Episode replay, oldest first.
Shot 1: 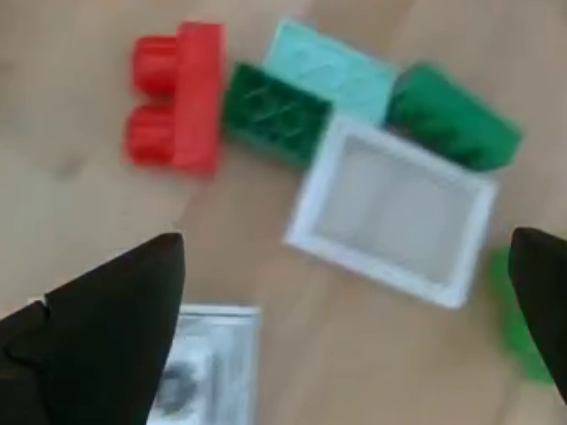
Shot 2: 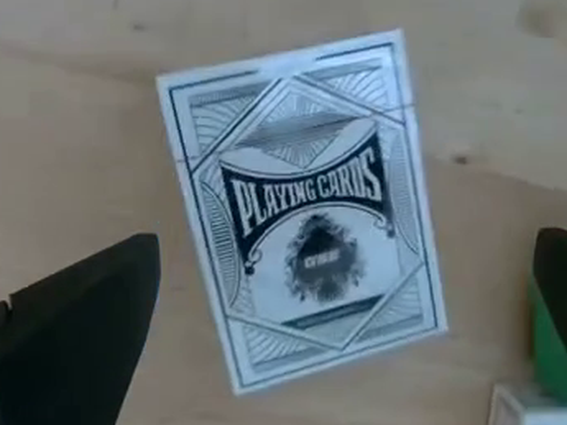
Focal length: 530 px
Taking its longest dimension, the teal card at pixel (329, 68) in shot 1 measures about 6 cm.
